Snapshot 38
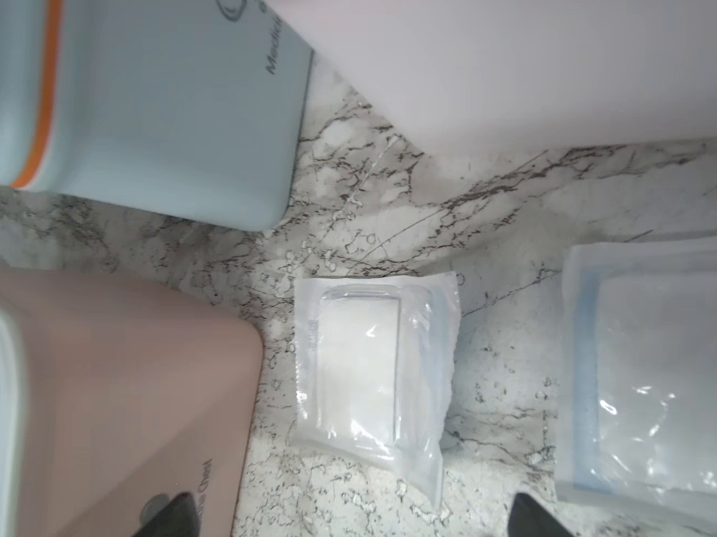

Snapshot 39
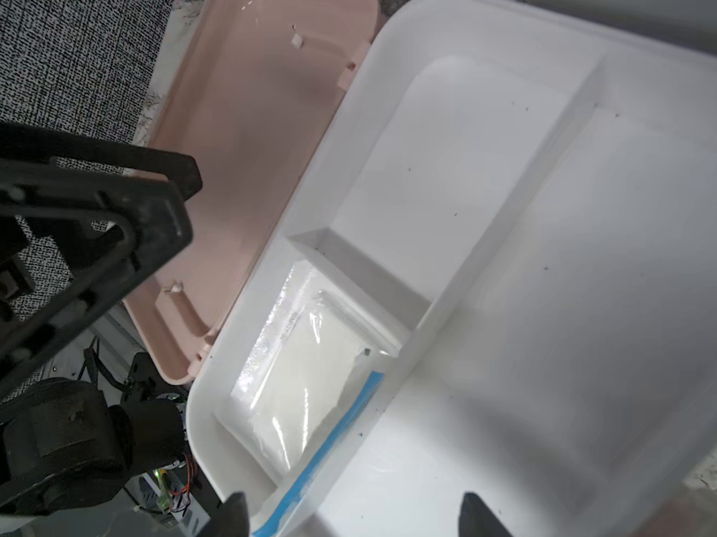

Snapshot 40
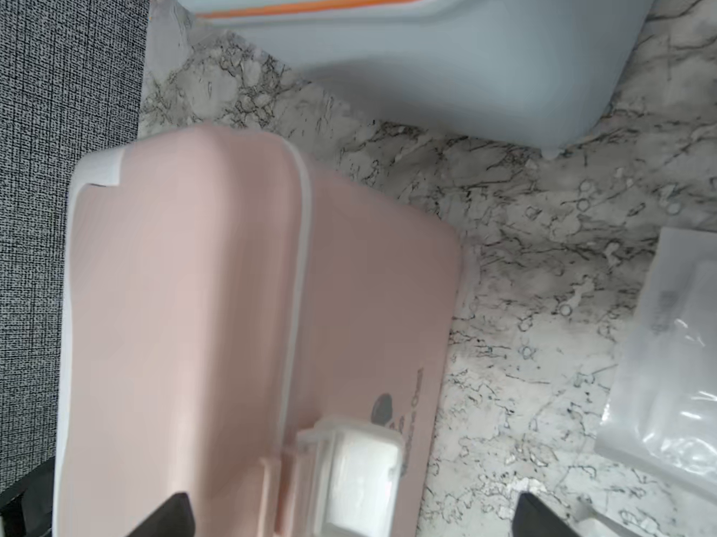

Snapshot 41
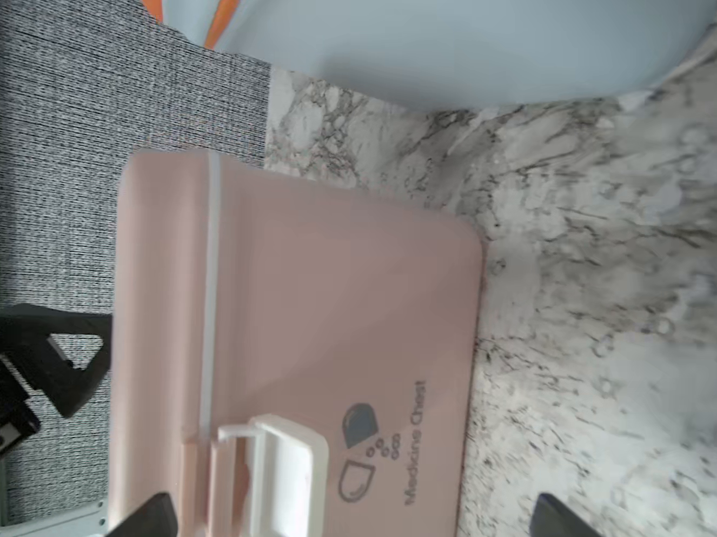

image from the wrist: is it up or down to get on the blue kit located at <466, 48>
up

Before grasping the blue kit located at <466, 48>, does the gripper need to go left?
no

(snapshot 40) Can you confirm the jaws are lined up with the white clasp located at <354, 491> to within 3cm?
yes

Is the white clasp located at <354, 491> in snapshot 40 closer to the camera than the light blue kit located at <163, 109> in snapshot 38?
yes

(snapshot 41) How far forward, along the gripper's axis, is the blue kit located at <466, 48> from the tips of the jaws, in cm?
7.7cm

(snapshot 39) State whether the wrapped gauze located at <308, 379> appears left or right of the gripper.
left

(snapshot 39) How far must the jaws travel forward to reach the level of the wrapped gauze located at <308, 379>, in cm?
8.2cm

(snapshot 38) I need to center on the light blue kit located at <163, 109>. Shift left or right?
left

